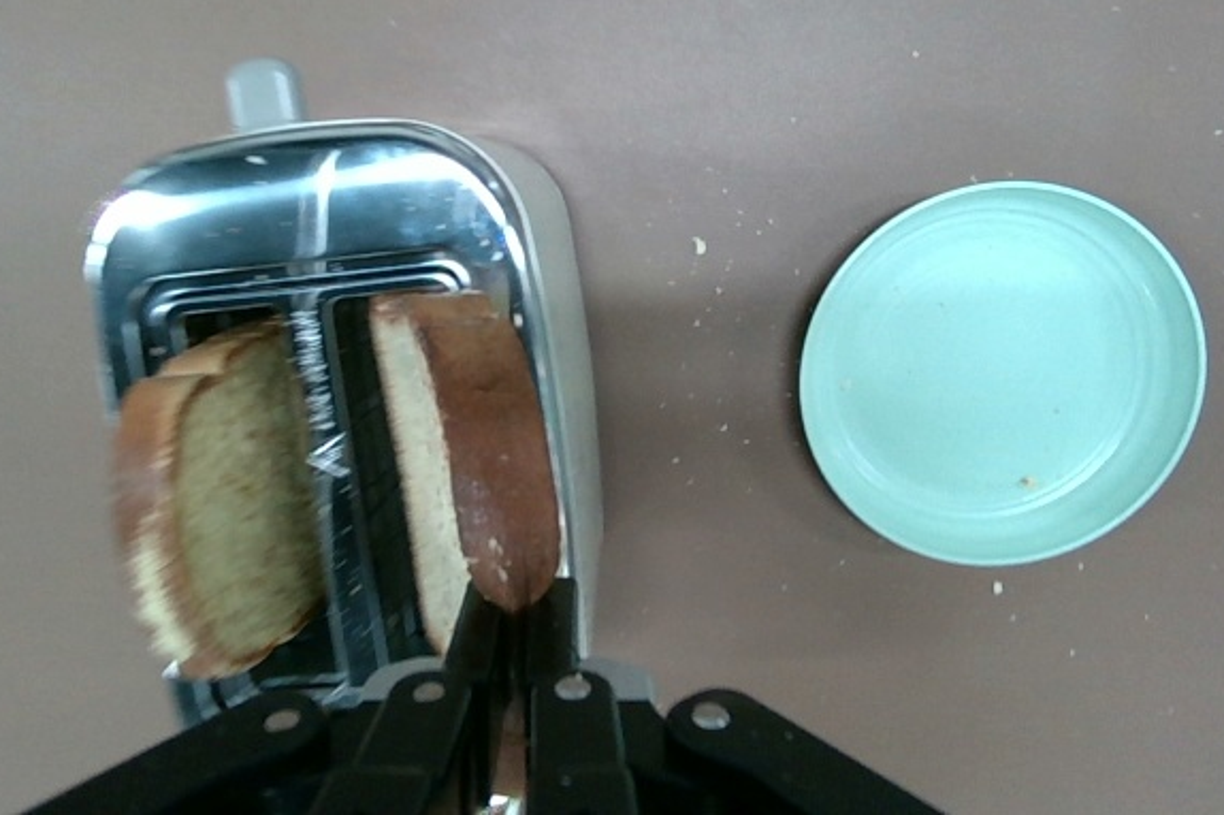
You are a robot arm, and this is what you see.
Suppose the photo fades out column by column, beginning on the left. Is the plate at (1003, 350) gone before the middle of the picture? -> no
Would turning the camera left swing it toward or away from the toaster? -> toward
